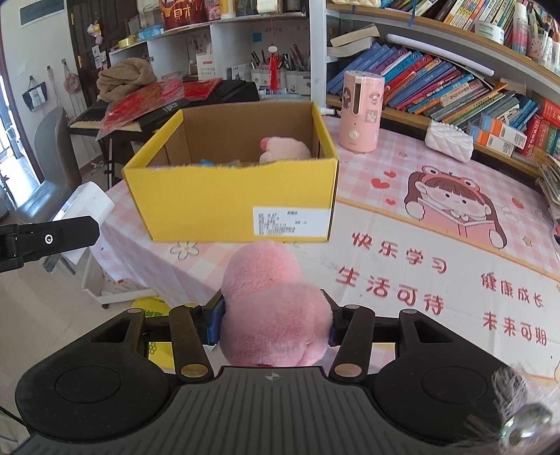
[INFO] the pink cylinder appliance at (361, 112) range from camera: 0.45 m
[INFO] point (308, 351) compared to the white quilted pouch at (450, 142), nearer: point (308, 351)
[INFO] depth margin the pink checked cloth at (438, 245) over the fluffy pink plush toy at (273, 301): 0.21 m
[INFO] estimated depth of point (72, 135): 1.88 m
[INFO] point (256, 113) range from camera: 0.42 m
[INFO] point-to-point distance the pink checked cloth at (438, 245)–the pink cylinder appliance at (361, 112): 0.29 m
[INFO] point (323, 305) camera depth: 0.10 m
